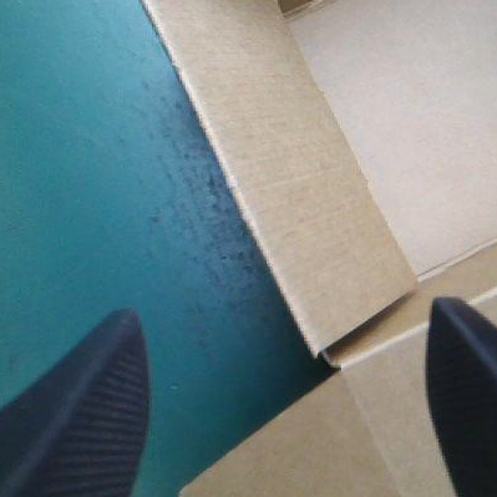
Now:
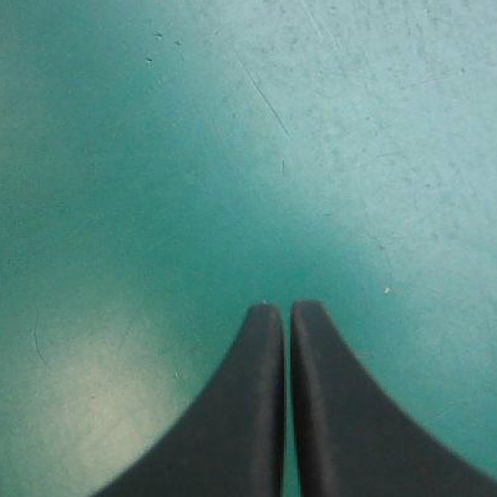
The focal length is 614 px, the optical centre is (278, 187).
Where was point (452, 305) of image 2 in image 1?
out of view
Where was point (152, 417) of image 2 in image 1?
out of view
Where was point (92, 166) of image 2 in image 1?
out of view
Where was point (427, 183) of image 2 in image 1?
out of view
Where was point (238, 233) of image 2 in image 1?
out of view
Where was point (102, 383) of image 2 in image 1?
out of view
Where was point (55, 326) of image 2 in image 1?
out of view
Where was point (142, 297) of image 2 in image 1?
out of view
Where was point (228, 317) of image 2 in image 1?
out of view
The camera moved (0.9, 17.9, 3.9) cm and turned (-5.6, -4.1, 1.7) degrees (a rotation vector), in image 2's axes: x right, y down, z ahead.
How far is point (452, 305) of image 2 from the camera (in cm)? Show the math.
Same point in image 1: out of view, so can't triangulate
Depth by eye ≈ 29.4 cm
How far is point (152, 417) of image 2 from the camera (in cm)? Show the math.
Same point in image 1: out of view, so can't triangulate
Depth by eye ≈ 30.0 cm
